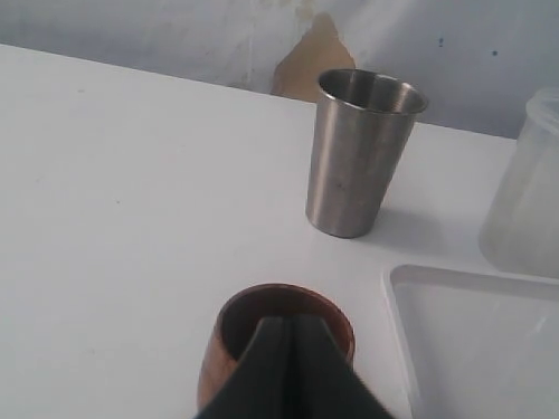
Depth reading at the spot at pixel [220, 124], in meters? 0.636 m
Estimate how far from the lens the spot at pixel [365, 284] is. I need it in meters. 0.424 m
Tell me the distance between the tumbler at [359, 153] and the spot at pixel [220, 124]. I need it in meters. 0.260 m
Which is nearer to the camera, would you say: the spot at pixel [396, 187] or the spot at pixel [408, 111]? The spot at pixel [408, 111]
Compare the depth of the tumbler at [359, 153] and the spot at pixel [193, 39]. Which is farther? The spot at pixel [193, 39]
